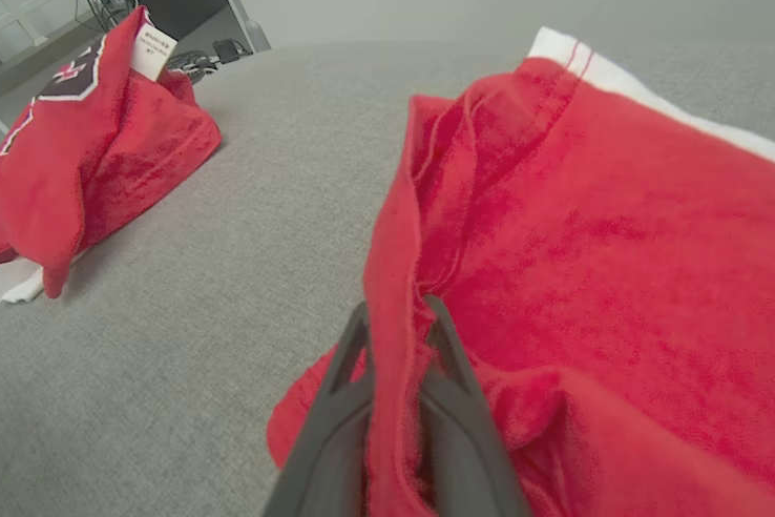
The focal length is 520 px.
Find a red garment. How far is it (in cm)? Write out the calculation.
Position in the image: (116, 135)
Edges: (22, 114), (123, 225)
Span in pixels = sqrt((123 - 22)^2 + (225 - 114)^2) = 150 px
Real span: about 9.9 cm
Depth = focal length * real span / span in pixels = 520 * 9.9 / 150 = 34.3 cm
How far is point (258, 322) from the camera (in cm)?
22.1
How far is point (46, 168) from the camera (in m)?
0.302
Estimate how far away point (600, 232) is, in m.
0.144
